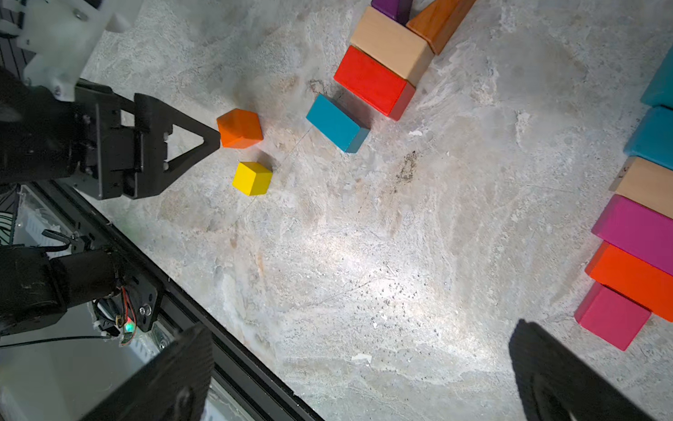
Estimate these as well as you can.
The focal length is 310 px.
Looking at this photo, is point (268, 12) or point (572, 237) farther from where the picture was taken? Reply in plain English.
Point (268, 12) lies farther out.

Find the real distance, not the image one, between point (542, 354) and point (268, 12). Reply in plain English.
Around 344 mm, point to point.

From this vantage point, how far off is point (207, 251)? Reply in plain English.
That's 370 mm.

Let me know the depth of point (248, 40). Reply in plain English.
Roughly 322 mm from the viewpoint.

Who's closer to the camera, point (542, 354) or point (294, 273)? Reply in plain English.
Pretty sure it's point (542, 354).

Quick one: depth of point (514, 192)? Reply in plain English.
The camera is 224 mm from point (514, 192).

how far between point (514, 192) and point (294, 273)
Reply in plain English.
About 211 mm.

